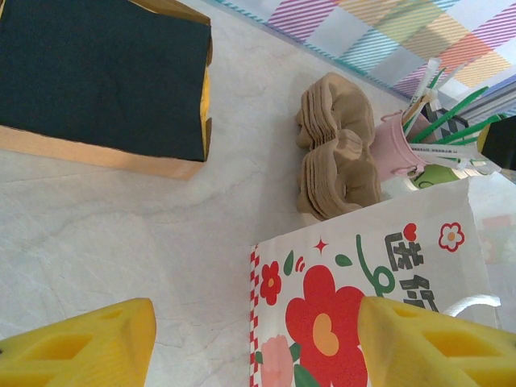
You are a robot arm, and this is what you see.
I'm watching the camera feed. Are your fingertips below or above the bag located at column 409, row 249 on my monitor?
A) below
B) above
A
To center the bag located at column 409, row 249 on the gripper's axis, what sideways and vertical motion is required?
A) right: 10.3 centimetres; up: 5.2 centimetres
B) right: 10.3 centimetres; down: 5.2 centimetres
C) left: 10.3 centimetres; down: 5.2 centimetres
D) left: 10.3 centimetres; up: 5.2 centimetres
B
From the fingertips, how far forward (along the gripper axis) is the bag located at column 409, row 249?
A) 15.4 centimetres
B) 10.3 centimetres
B
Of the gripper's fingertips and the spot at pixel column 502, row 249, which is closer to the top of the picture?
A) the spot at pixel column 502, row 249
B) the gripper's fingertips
A
